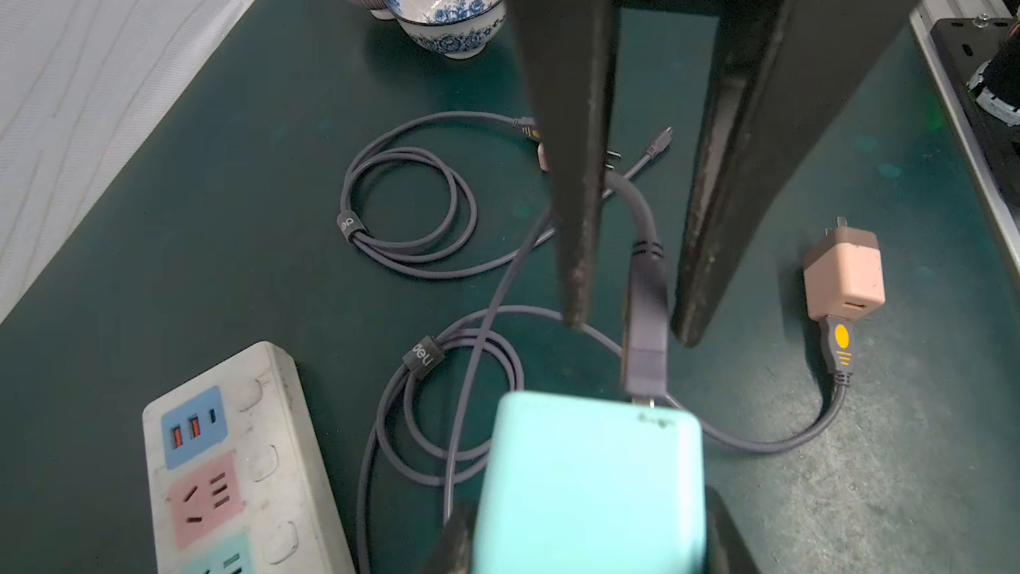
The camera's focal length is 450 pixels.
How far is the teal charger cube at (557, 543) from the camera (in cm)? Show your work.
Physical size ≈ 4.1 cm
Edge pixels: (474, 536), (705, 556)
Size in pixels = sqrt((705 - 474)^2 + (556 - 536)^2) = 232 px
Distance = focal length * physical size / size in pixels = 450 * 4.1 / 232 = 8.0 cm
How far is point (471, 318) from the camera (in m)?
0.307
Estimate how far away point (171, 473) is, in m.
0.246
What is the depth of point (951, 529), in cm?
22.8
